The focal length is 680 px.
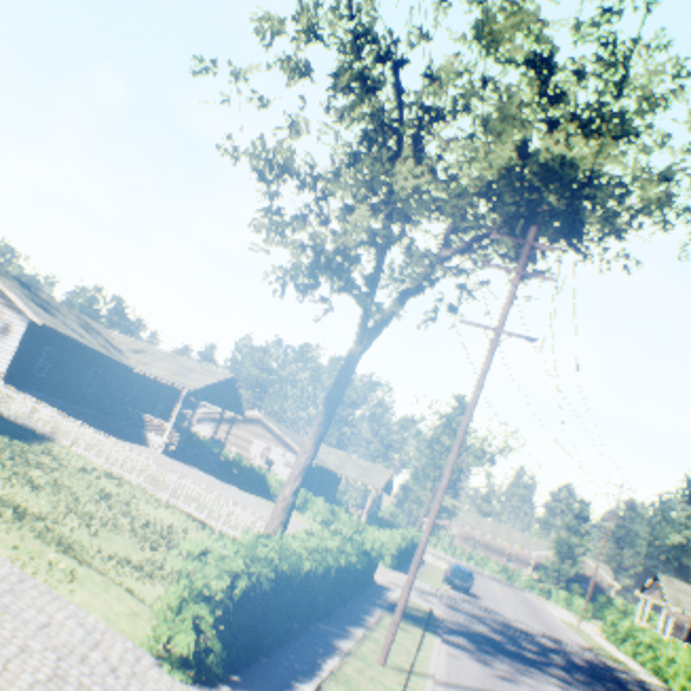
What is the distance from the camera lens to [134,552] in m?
17.4

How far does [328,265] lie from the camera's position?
22.0 metres

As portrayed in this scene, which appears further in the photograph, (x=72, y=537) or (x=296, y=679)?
(x=72, y=537)

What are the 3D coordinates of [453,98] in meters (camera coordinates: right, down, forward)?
(3.22, -7.60, 21.35)

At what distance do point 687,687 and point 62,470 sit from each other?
3584 cm

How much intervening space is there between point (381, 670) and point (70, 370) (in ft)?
92.7

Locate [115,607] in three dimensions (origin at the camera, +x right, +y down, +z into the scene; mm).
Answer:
(-4288, 4856, 12097)

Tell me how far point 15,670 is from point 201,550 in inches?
145

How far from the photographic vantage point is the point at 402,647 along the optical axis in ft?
64.4

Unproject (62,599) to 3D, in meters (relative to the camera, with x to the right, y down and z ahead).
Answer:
(-4.89, 4.37, 11.18)

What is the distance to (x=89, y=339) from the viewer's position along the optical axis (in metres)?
38.8

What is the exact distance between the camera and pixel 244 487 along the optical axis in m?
48.4

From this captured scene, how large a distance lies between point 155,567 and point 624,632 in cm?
4234

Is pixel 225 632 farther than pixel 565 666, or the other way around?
pixel 565 666

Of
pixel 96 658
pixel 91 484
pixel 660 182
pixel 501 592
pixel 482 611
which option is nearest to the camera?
pixel 96 658

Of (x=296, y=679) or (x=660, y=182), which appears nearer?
(x=296, y=679)

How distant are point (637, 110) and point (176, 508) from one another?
20.9m

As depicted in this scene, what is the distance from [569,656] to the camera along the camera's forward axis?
34.8 metres

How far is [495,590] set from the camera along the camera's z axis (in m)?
60.5

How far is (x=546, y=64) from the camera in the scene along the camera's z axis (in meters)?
18.9

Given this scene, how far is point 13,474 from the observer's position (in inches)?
713

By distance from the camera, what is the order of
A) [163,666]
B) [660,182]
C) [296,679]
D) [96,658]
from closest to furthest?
[96,658] → [163,666] → [296,679] → [660,182]

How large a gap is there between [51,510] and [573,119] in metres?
16.7
